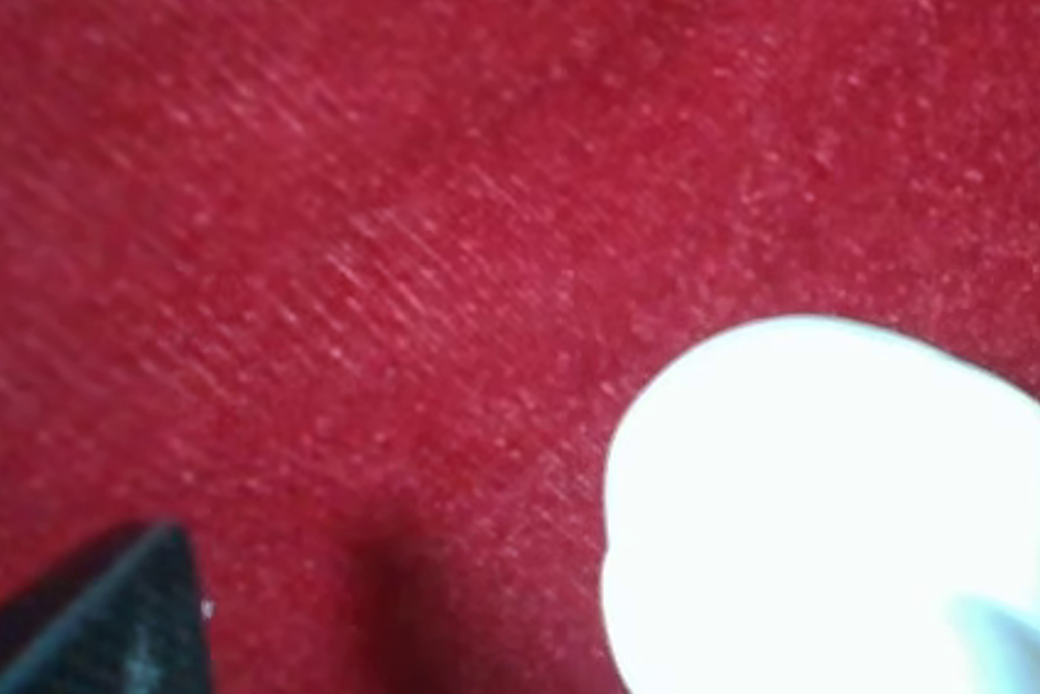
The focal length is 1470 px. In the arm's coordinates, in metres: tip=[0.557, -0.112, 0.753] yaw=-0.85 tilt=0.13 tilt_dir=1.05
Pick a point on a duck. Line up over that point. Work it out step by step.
Duck: pixel (854, 582)
Spot straight below the gripper: (775, 605)
Offset right in the image ≈ 0.006 m
Offset up in the image ≈ 0.003 m
Image right, in the arm's axes = (cos(yaw), sin(yaw)) = (cos(-0.85), sin(-0.85)) = (0.660, -0.751)
Image up, in the arm's axes = (-sin(yaw), cos(yaw)) = (0.751, 0.660)
Move = offset right * image right + offset up * image up = 0.006 * (0.660, -0.751) + 0.003 * (0.751, 0.660) = (0.006, -0.003) m
Target = tip + move = (0.557, -0.112) + (0.006, -0.003) = (0.563, -0.115) m
Distance to move = sqrt(0.006^2 + (-0.003)^2) = 0.007 m
Lined up before the move (within 0.02 m)? 0.007 < 0.02, so yes
